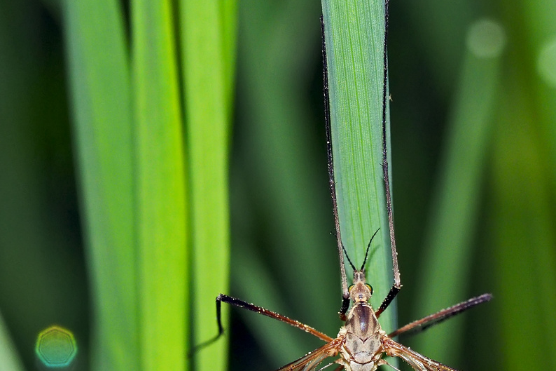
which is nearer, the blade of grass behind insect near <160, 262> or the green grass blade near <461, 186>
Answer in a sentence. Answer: Looking at the blade of grass behind insect near <160, 262> and the green grass blade near <461, 186>, the camera sits closer to the blade of grass behind insect.
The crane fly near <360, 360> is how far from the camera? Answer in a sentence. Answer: From the viewpoint of this photo, the crane fly near <360, 360> is 81 millimeters away.
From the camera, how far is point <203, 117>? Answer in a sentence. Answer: Point <203, 117> has a depth from the camera of 63 millimeters.
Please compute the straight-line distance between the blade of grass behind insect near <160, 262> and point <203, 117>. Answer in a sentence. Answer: The distance from the blade of grass behind insect near <160, 262> to point <203, 117> is 9 millimeters.
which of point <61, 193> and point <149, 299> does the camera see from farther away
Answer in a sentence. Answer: Between point <61, 193> and point <149, 299>, the object deeper in the scene is point <61, 193>.
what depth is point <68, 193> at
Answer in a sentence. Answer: In this image, the depth of point <68, 193> is roughly 108 millimeters.
